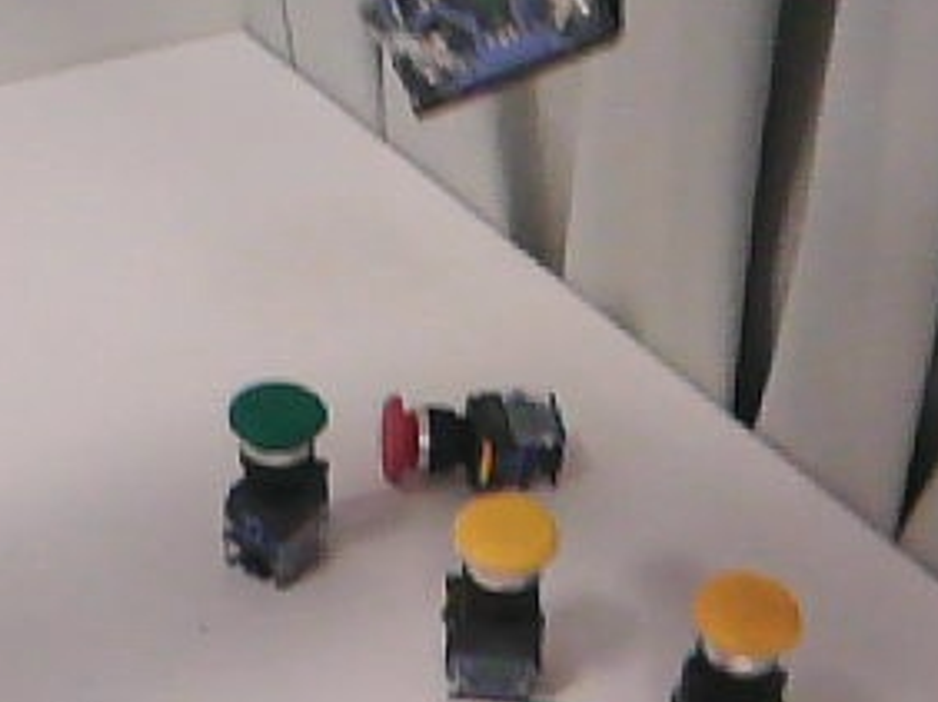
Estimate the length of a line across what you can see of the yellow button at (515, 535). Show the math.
Actual span ≈ 3.6 cm
Edges: (457, 535), (557, 535)
Span in the image = 557 - 457 = 100 px
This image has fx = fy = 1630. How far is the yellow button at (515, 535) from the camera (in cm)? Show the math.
Depth = focal length × actual span / span in the image = 1630 × 3.6 / 100 = 58.7 cm
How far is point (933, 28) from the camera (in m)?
0.58
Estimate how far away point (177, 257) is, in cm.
83.2
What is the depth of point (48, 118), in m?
0.92
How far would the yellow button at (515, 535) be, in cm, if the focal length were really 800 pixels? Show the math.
Depth = focal length × actual span / span in the image = 800 × 3.6 / 100 = 28.8 cm
